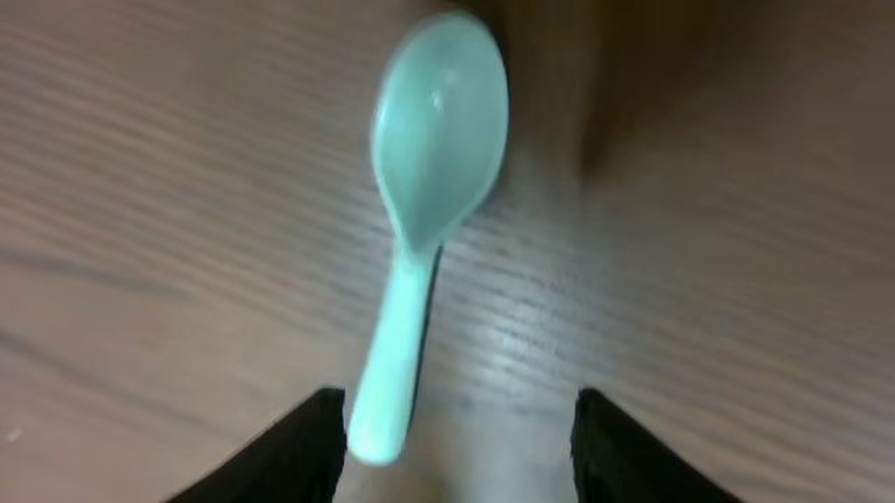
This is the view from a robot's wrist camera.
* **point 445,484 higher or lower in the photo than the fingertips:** lower
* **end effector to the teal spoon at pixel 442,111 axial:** 4.0 cm
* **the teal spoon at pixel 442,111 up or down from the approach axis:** up
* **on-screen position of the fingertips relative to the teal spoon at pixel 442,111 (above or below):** below
